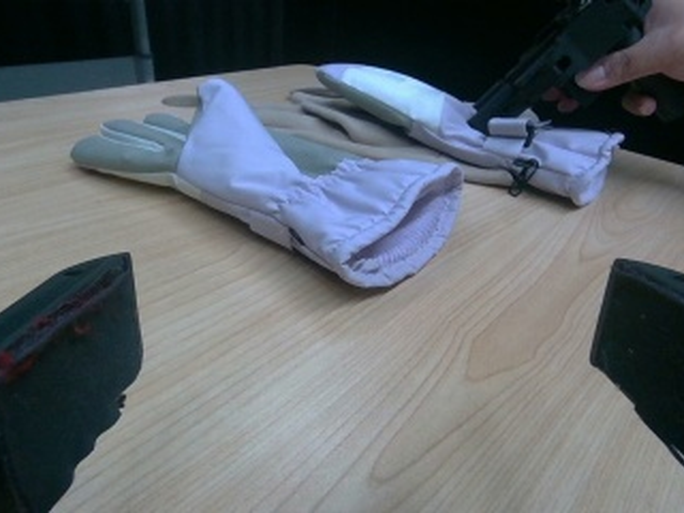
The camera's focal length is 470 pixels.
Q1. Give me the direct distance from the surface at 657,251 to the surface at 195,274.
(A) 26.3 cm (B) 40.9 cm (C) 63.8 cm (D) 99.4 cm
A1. (A)

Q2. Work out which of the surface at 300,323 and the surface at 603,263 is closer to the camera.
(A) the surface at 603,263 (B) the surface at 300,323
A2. (B)

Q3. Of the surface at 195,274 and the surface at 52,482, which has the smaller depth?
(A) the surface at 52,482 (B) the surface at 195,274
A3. (A)

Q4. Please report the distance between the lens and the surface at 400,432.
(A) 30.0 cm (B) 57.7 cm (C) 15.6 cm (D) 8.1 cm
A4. (C)

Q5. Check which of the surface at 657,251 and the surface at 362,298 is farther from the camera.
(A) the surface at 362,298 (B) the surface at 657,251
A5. (B)

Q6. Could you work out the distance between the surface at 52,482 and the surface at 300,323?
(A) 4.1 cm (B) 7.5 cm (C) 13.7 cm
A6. (C)

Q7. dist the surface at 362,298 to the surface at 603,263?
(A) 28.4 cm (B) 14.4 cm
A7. (B)

